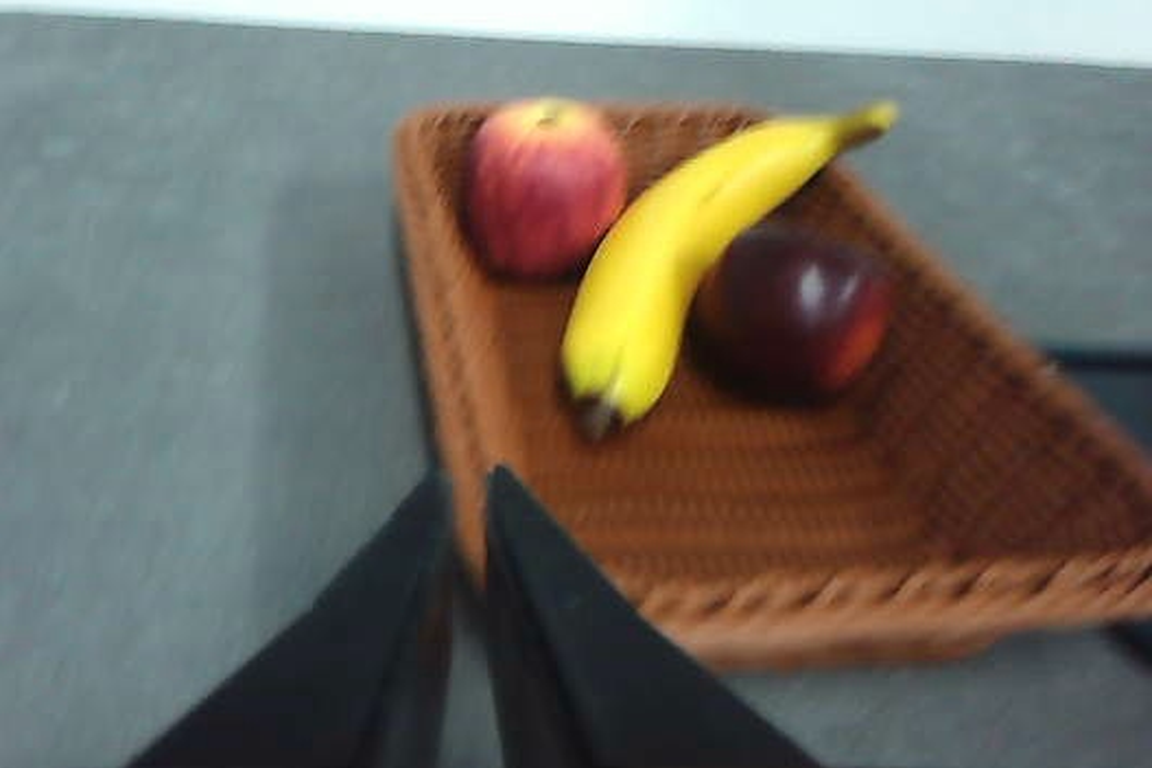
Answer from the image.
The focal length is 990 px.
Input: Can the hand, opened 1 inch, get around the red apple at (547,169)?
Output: nope
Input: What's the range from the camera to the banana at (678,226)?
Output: 39.9 centimeters
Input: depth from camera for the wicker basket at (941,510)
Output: 32.5 centimeters
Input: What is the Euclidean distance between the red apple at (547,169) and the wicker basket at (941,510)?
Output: 18.5 centimeters
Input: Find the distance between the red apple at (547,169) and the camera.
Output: 39.9 centimeters
